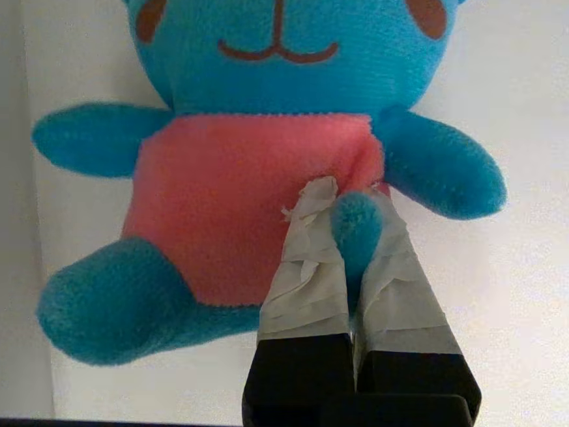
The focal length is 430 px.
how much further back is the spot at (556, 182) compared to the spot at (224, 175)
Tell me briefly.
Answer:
Around 58 mm, I think.
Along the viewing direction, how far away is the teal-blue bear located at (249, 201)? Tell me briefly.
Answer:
Close to 131 mm.
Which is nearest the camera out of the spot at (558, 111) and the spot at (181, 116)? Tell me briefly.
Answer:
The closer one is the spot at (181, 116).
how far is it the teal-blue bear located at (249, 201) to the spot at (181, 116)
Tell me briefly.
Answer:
My estimate is 38 mm.
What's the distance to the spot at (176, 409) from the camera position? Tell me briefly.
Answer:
The camera is 197 mm from the spot at (176, 409).
